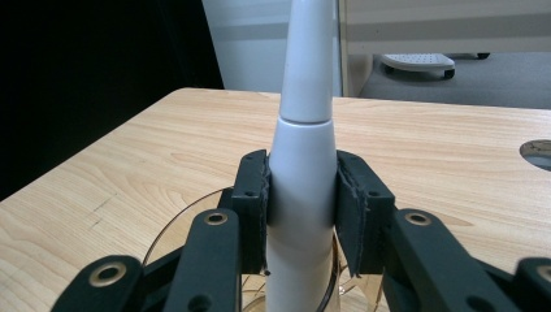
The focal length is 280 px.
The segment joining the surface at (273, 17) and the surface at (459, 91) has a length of 96.6 centimetres.
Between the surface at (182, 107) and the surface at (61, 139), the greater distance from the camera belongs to the surface at (61, 139).
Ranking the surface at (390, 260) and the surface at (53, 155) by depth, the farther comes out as the surface at (53, 155).
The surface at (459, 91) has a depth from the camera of 137.4 centimetres.
